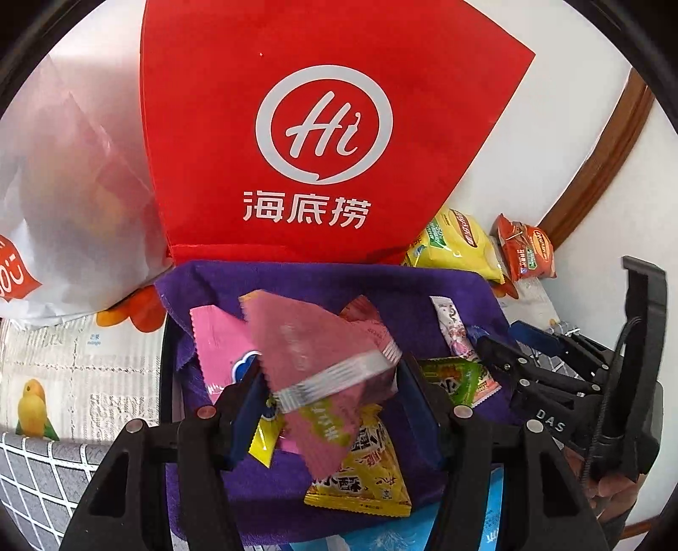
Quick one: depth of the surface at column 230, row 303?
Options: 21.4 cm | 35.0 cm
21.4 cm

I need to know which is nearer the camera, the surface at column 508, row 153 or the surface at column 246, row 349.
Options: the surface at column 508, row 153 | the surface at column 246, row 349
the surface at column 246, row 349

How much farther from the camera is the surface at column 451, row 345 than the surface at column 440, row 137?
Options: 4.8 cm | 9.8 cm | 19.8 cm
9.8 cm

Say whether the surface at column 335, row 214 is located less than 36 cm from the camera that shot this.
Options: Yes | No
Yes

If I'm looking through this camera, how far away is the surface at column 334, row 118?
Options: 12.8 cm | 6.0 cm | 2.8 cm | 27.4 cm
12.8 cm

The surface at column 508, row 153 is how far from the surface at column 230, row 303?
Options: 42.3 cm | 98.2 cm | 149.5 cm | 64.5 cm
42.3 cm

